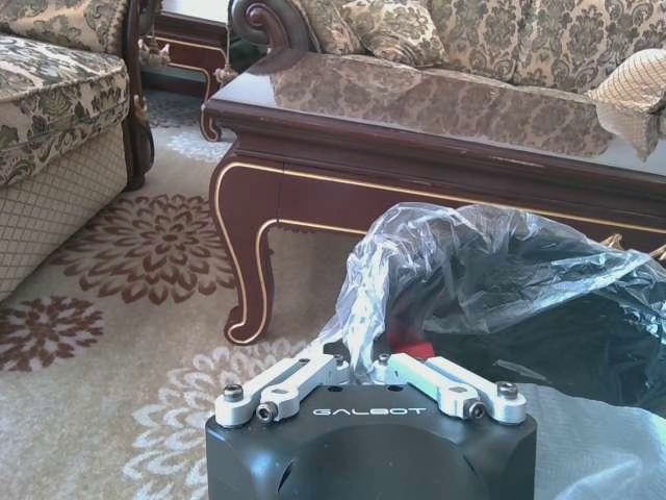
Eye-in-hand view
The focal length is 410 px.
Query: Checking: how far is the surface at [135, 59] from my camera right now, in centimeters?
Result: Close to 111 cm.
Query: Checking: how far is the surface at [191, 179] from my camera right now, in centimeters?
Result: Close to 149 cm.
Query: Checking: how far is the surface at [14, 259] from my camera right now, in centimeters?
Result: Close to 81 cm.
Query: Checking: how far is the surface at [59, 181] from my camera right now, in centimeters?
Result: Close to 92 cm.
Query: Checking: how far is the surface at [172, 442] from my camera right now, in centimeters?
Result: Close to 66 cm.
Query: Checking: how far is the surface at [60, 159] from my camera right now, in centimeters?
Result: Close to 91 cm.
